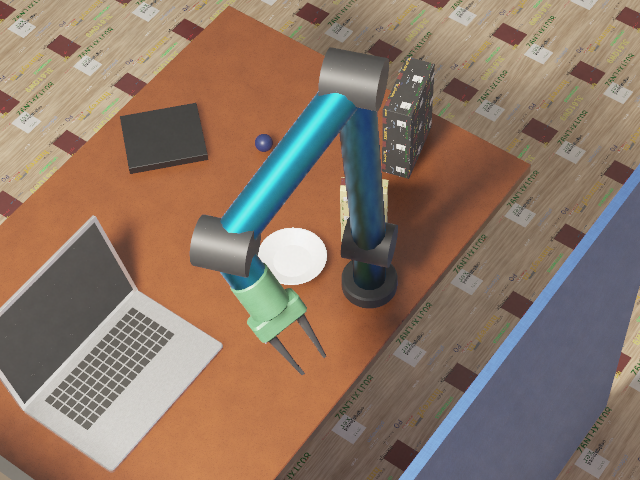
(1) The ball seen at (263, 142): more than 1 meter from the lens or not? (Y/N)
Solution: Y
(2) Depth reading at the box seen at (163, 138)?
Solution: 3.2 meters
(3) Guess how far the plate seen at (293, 255) is from the lens.
Solution: 3.0 meters
(4) Guess how far the laptop seen at (96, 350) is from the lens.
Solution: 2.9 meters
